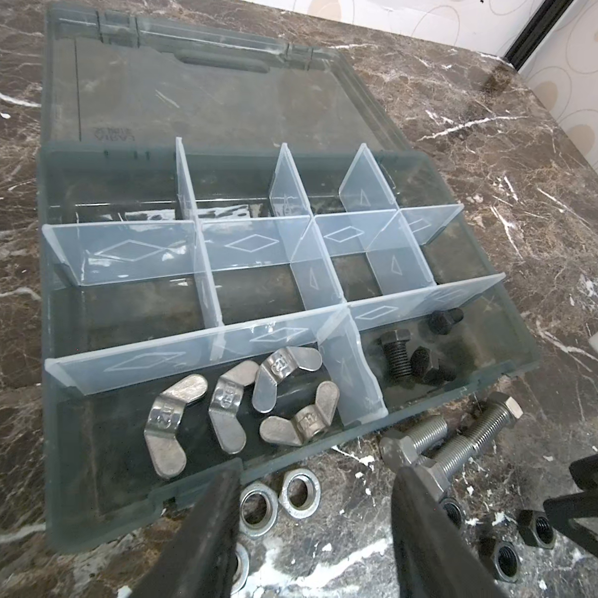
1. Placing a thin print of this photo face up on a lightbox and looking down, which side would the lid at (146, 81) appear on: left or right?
left
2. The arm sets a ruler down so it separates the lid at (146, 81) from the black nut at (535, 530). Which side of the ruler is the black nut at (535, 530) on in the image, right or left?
right
